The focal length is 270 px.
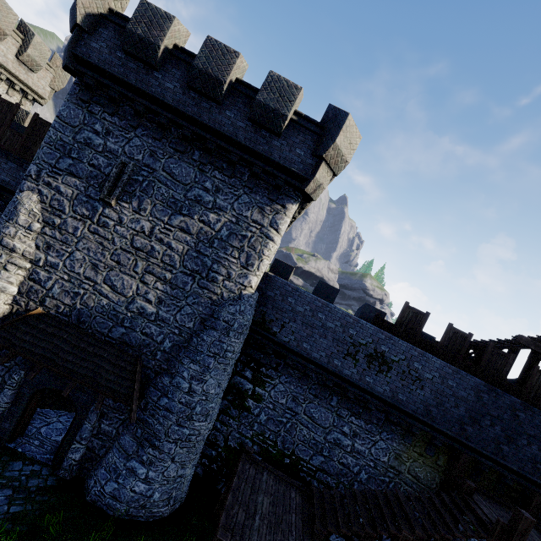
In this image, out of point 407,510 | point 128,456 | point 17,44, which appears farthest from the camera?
point 17,44

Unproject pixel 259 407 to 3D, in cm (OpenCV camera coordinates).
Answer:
(-53, 636, 1252)

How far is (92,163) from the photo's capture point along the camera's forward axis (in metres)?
10.4

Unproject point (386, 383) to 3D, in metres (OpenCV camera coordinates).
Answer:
(4.97, 4.82, 11.56)

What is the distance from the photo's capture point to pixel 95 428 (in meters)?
10.6

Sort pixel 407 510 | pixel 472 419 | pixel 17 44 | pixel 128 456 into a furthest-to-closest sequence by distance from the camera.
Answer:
pixel 17 44 > pixel 472 419 > pixel 128 456 > pixel 407 510

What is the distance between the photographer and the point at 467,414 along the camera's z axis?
11172 millimetres

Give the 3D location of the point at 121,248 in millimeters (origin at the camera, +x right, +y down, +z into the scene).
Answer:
(-5800, -871, 10516)

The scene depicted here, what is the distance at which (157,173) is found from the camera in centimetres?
1055

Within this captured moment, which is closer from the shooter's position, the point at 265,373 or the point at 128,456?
the point at 128,456

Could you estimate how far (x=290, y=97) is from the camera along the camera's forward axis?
9.78 meters

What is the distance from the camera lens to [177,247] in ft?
34.9

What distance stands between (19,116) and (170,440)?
21.1 metres

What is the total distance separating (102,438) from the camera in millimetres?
10586

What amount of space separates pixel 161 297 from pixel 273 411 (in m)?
7.22

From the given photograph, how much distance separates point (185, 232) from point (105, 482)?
378 inches

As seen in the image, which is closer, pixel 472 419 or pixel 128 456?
pixel 128 456

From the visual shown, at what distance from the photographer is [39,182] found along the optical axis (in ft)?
33.8

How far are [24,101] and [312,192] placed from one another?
2206cm

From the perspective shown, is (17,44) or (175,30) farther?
(17,44)

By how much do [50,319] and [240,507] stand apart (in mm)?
9398

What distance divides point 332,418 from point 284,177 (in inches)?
419

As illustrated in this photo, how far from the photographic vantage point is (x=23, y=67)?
1731 centimetres
